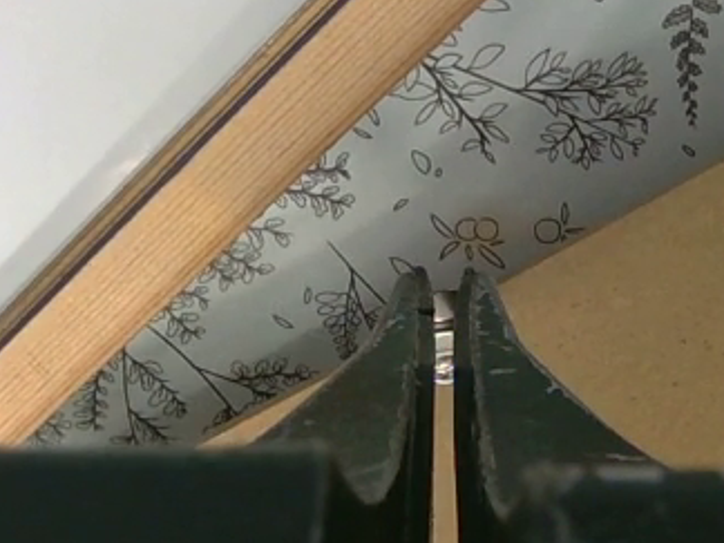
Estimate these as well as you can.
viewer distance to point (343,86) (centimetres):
14.1
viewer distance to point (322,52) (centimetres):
13.8
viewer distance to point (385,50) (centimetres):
13.8
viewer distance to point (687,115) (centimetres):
16.5
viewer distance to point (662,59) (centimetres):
15.8
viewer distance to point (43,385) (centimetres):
16.7
